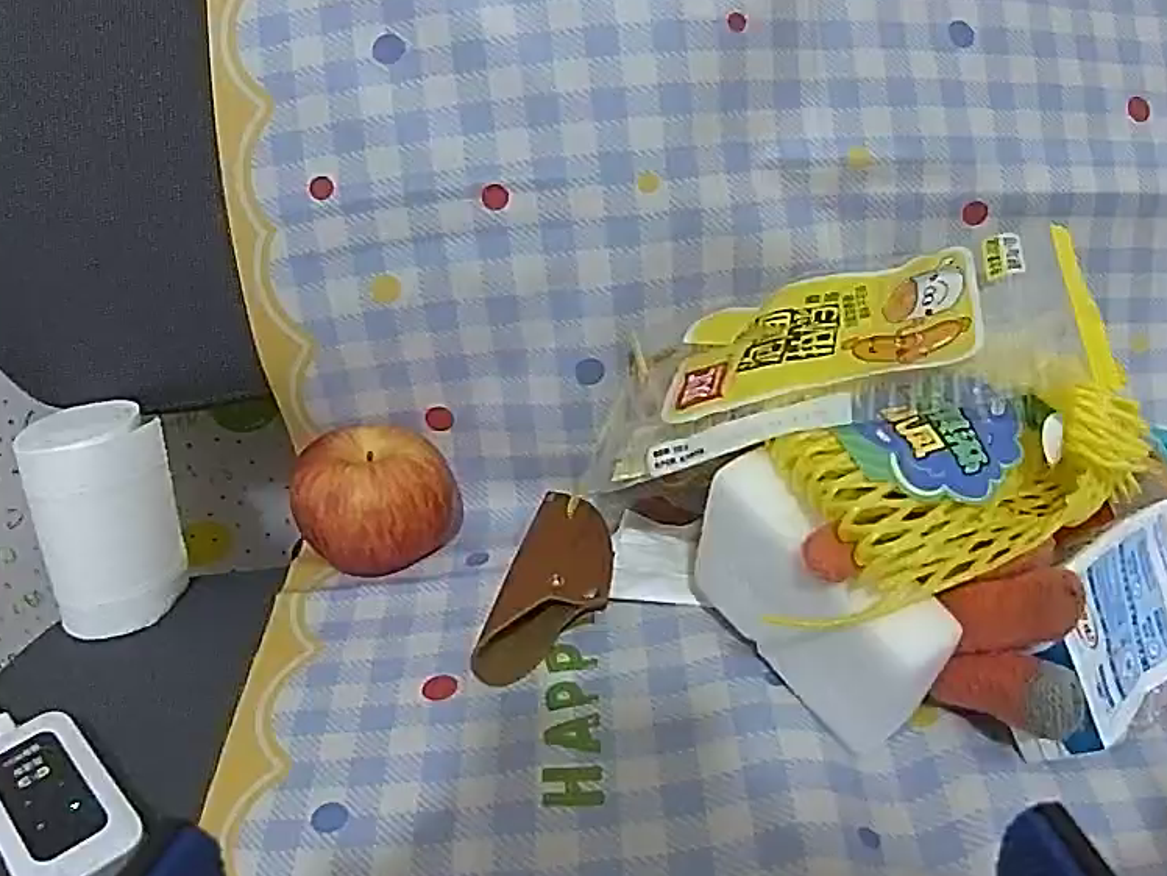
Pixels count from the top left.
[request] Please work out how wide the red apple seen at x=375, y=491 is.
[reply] 3.2 inches.
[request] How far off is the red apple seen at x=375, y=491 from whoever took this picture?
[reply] 17.8 inches.
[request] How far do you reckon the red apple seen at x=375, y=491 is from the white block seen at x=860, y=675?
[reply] 9.7 inches.
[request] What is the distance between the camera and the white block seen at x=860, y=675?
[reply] 12.9 inches.
